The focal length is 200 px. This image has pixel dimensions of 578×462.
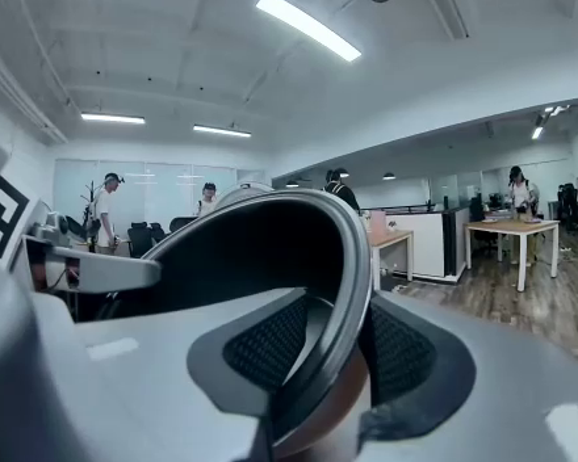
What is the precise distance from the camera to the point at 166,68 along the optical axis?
9.274 ft

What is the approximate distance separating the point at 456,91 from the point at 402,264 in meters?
2.55

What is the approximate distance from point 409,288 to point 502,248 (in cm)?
213.3

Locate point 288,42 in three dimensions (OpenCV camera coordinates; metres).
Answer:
(-0.165, -2.807, 2.227)

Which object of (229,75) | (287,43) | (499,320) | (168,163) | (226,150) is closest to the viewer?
(499,320)

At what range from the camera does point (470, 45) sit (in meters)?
1.13

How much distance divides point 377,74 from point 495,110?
6.446ft

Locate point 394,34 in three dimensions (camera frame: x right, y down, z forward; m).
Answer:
(1.323, -2.665, 1.630)

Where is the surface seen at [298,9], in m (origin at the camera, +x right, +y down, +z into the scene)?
(-0.033, -1.757, 1.021)

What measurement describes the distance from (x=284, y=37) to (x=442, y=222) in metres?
3.50

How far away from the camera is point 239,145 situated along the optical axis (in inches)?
216.59

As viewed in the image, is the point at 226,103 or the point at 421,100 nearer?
the point at 421,100

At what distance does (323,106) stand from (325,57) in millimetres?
1156

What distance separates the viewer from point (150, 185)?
4602 mm

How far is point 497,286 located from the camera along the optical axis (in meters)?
1.59

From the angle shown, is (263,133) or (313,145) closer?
(313,145)

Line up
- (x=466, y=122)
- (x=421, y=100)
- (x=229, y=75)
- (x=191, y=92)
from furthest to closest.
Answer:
(x=191, y=92), (x=229, y=75), (x=421, y=100), (x=466, y=122)

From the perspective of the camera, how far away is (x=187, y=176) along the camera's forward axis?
499.2 cm

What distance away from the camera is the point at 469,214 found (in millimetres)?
2630

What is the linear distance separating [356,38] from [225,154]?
4.44 m

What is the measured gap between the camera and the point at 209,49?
7.914 feet

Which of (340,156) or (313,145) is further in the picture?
(313,145)

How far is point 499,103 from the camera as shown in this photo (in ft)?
3.75
